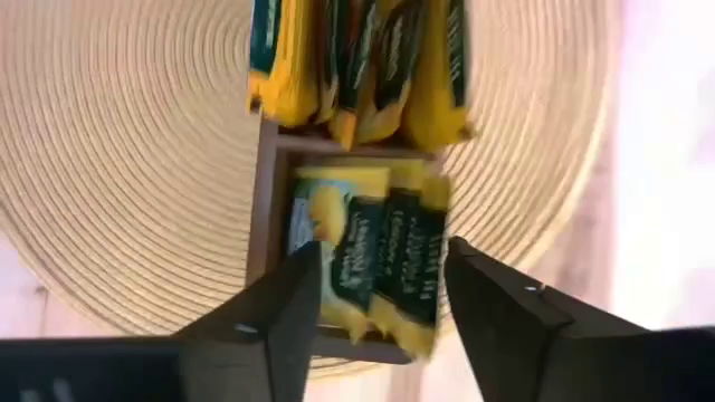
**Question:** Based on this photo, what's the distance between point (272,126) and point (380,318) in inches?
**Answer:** About 3.5 inches

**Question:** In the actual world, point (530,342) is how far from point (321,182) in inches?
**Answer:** About 4.2 inches

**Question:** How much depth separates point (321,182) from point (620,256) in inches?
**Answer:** About 1.9 inches

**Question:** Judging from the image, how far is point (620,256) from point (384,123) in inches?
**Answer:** About 6.5 inches

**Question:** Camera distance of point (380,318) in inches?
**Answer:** About 5.6 inches

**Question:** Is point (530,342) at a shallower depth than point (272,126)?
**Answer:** Yes

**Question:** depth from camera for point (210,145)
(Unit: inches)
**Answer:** About 7.9 inches

